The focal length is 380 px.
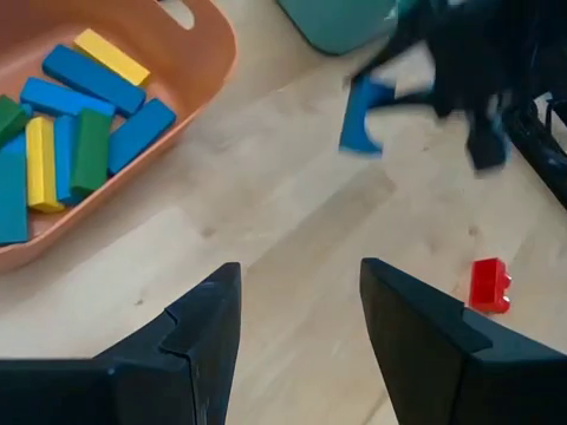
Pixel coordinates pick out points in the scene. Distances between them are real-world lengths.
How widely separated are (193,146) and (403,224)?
10.75 inches

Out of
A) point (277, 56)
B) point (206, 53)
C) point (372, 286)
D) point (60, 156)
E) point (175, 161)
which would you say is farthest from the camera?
point (277, 56)

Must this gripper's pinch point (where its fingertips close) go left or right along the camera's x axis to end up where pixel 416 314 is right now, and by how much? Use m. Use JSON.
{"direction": "right", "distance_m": 0.022}

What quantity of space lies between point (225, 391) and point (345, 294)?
345 millimetres

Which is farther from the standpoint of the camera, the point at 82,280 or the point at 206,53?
the point at 206,53

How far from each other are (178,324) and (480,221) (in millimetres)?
569

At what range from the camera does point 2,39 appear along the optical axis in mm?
312

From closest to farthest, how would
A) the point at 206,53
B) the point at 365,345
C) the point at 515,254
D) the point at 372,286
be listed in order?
the point at 372,286 → the point at 206,53 → the point at 365,345 → the point at 515,254

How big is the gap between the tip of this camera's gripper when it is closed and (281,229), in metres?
0.29

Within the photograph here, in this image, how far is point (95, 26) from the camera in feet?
1.21

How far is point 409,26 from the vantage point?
0.27 meters

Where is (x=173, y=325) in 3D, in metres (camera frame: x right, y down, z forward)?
(-0.020, 0.020, 0.067)

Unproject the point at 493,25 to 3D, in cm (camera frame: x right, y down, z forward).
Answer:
(11.5, -10.3, 21.8)

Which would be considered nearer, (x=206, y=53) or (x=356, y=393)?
(x=206, y=53)

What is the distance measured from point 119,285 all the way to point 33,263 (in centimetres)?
6.8

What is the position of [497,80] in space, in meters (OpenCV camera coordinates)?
(0.120, -0.074, 0.222)

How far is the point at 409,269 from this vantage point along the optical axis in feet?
1.53

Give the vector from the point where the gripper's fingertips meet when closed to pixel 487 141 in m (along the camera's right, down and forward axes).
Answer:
(0.140, -0.070, 0.168)

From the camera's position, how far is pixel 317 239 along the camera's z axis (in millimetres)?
420

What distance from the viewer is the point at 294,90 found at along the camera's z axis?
47.7cm

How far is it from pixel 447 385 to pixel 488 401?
0.034 ft

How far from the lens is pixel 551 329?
54.8cm

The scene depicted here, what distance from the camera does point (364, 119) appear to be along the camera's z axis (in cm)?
32.1

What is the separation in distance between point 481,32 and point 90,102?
306 mm

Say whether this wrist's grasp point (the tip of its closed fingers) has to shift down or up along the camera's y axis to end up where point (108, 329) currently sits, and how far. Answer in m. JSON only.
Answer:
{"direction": "down", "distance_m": 0.075}

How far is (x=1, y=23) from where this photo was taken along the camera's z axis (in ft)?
0.99

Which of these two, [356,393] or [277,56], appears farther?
[277,56]
